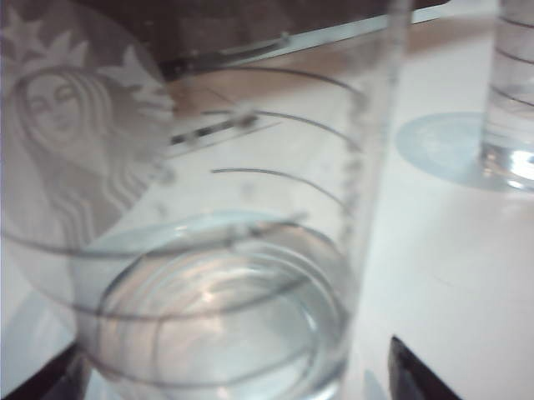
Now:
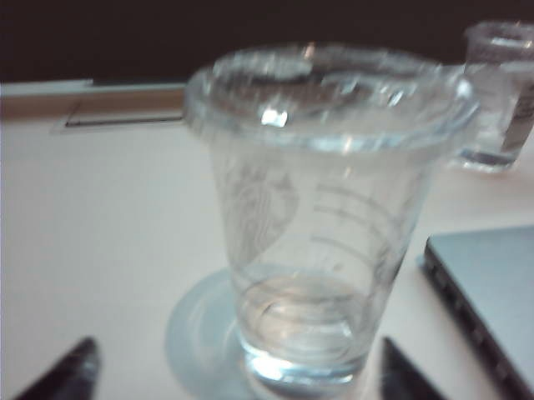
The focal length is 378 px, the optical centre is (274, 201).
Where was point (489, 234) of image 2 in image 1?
out of view
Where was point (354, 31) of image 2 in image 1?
out of view
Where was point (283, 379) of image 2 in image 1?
out of view
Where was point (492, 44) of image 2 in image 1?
out of view
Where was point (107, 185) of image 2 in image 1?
out of view
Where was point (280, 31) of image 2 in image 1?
out of view
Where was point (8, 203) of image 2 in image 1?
out of view
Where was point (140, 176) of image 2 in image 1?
out of view
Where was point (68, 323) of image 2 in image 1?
out of view
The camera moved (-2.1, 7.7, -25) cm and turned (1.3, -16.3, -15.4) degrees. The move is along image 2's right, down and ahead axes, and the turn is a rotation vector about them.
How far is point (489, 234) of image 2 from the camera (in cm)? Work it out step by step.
In image 1: out of view, so can't triangulate
Estimated depth: about 26.3 cm
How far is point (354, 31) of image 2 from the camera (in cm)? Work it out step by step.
In image 1: out of view, so can't triangulate
Estimated depth: about 59.9 cm
